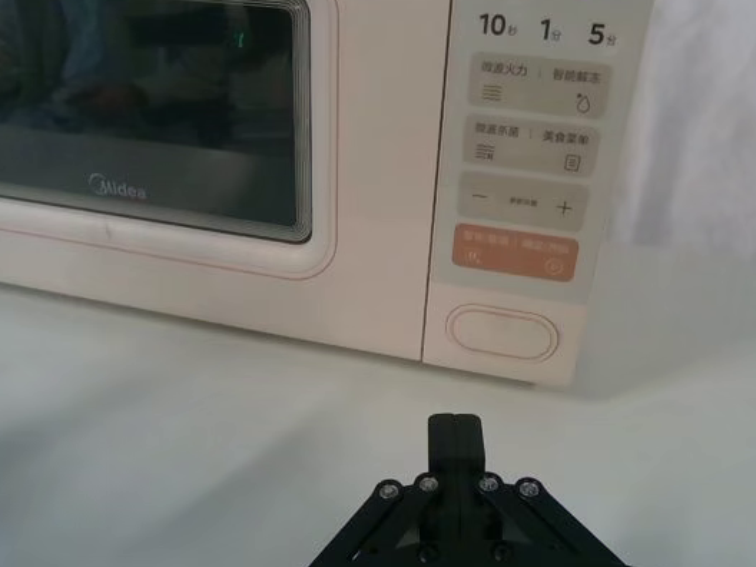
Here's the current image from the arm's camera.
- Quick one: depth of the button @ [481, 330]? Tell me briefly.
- The button @ [481, 330] has a depth from the camera of 293 millimetres.
